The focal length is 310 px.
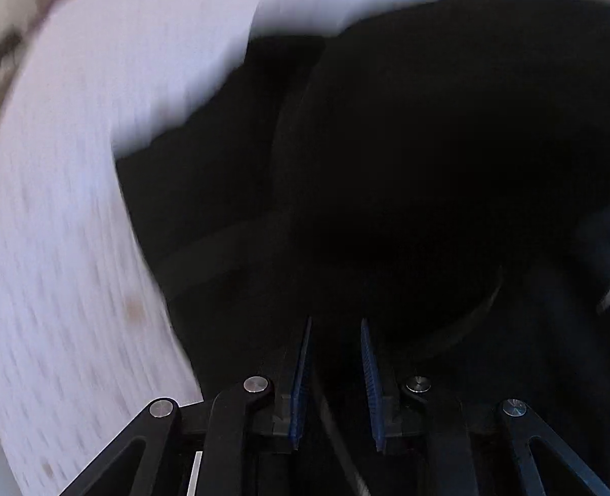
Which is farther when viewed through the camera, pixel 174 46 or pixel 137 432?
pixel 174 46

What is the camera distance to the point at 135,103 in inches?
11.85

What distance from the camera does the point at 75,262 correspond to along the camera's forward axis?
241mm

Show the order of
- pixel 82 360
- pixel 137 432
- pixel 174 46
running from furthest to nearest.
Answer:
pixel 174 46 → pixel 82 360 → pixel 137 432

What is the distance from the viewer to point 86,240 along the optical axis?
24.7 centimetres

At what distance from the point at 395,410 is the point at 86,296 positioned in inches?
10.68

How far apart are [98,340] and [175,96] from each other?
0.26 metres

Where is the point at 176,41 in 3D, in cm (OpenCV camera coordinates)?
(-18.8, -28.3, 34.1)

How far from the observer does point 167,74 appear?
31.3 cm

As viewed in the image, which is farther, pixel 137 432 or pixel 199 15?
pixel 199 15

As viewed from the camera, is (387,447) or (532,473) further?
(387,447)

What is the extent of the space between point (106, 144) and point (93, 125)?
56mm

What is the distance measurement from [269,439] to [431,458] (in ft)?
0.13

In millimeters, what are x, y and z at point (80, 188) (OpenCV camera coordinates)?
(-245, -61, 269)

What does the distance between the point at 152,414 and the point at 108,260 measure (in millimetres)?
220

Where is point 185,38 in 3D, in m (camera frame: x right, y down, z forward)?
(-0.177, -0.287, 0.342)

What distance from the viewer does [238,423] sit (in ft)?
0.22

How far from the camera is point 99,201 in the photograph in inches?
10.23

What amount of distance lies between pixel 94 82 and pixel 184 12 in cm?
18.5

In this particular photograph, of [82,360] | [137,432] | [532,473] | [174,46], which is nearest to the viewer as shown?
[532,473]

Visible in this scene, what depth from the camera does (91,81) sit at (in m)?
0.34

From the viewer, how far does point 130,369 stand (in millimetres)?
205

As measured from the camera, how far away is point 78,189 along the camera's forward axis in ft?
0.88
